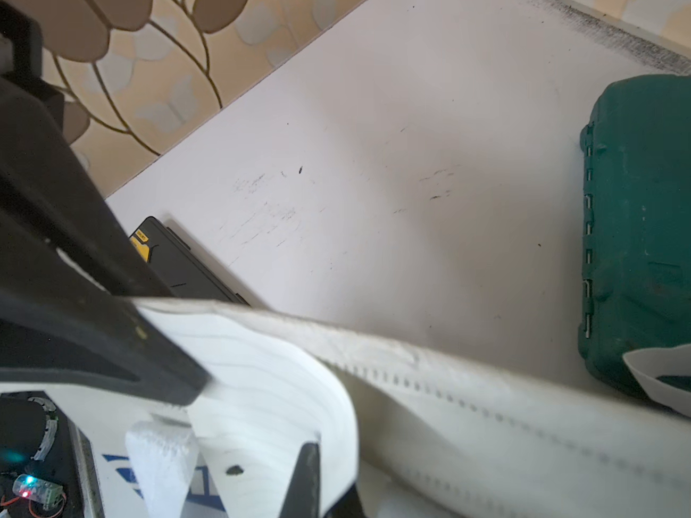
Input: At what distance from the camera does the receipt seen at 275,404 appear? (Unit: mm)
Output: 105 millimeters.
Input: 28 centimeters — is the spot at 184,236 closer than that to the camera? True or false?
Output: False.
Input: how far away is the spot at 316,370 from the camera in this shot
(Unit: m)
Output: 0.09 meters.
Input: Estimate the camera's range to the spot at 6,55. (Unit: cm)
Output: 9 centimeters.
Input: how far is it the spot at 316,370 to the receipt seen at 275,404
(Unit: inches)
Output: 1 inch.
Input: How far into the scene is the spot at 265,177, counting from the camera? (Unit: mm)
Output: 443 millimeters.
